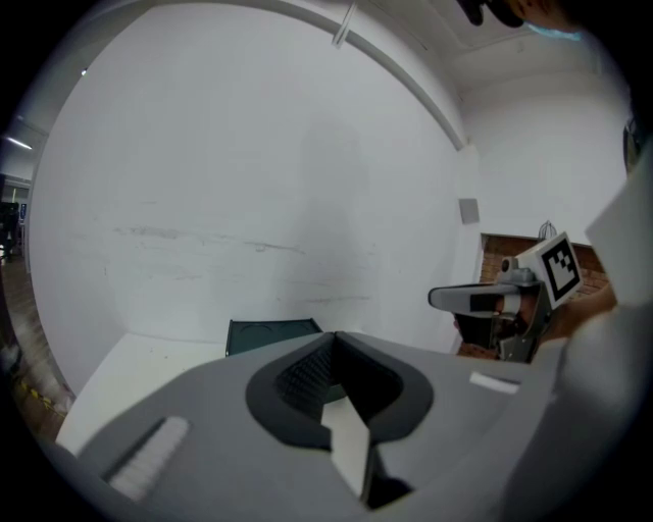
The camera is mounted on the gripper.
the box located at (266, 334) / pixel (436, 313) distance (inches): 45
